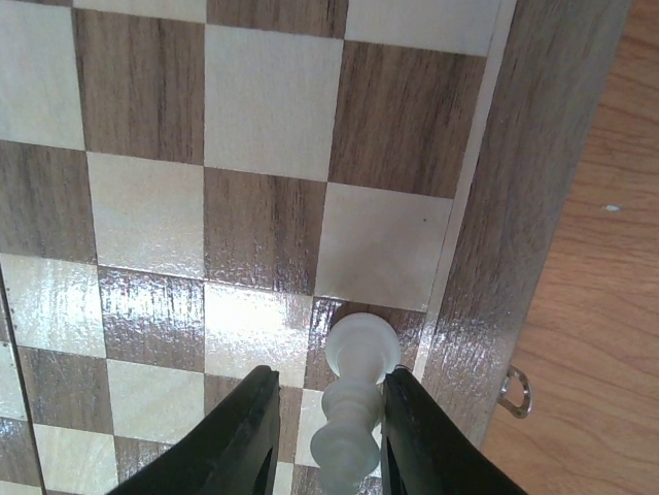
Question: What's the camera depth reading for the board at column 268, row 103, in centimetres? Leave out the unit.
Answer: 9.0

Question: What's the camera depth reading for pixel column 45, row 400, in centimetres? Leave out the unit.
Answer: 12.7

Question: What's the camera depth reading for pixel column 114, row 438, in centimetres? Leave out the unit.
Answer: 13.1

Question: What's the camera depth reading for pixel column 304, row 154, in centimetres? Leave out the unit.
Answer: 9.3

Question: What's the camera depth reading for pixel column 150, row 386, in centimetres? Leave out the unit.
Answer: 12.1

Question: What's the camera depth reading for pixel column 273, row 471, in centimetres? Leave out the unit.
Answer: 8.5

